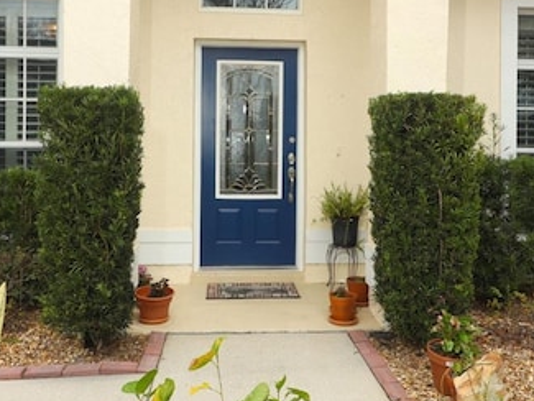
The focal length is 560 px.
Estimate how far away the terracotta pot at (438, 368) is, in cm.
343.6
